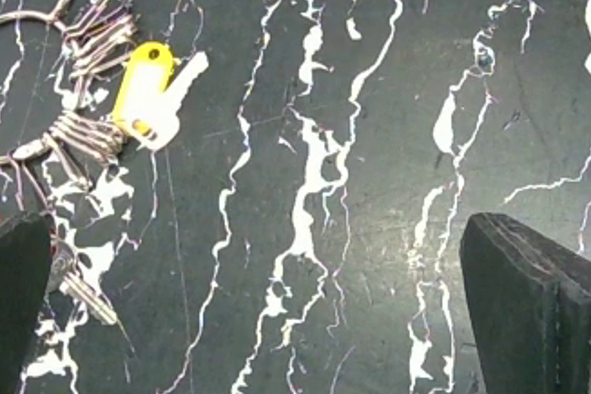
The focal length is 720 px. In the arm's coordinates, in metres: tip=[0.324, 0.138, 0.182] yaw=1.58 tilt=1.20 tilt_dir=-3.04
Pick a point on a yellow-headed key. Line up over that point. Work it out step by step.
Yellow-headed key: at (142, 91)
Spot straight below the gripper: (358, 300)
Gap right in the picture ~ -0.101 m
Gap up in the picture ~ 0.103 m
Picture right, in the arm's axes = (cos(yaw), sin(yaw)) = (cos(1.58), sin(1.58)) = (-0.009, 1.000)
Picture up, in the arm's axes = (-sin(yaw), cos(yaw)) = (-1.000, -0.009)
Move = gap right * picture right + gap up * picture up = -0.101 * (-0.009, 1.000) + 0.103 * (-1.000, -0.009) = (-0.102, -0.102) m
Target = tip + move = (0.324, 0.138) + (-0.102, -0.102) = (0.222, 0.036) m
Distance to move = sqrt((-0.102)**2 + (-0.102)**2) = 0.144 m
Lined up already (within 0.02 m)? 0.144 >= 0.02, so no
